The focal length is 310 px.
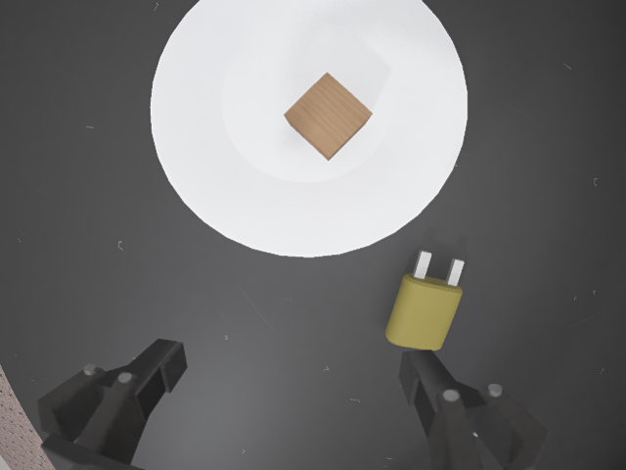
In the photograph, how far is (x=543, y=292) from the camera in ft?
0.59

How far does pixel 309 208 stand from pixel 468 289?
0.375 feet

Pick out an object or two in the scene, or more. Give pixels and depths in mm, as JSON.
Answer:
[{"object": "cube", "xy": [328, 116], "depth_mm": 135}, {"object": "plug", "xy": [424, 306], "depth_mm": 164}, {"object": "plate", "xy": [266, 161], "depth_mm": 169}]

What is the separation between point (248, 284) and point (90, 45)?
0.22m

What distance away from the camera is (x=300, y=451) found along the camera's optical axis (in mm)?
211

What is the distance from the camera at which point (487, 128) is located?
164 mm

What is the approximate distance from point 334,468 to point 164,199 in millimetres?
251

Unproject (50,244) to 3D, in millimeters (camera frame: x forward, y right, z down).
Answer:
(189, -214, 8)

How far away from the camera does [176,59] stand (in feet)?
0.48

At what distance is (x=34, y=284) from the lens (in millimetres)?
197

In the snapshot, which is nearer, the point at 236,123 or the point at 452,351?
the point at 236,123

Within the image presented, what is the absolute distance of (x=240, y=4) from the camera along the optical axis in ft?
0.47

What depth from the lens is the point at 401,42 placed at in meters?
0.15

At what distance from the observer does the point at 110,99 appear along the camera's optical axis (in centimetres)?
16.9

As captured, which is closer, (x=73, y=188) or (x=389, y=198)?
(x=389, y=198)

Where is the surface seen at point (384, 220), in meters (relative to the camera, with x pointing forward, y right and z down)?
(0.157, 0.037, -0.007)

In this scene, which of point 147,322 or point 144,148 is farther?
point 147,322

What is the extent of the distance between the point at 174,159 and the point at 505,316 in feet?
0.77
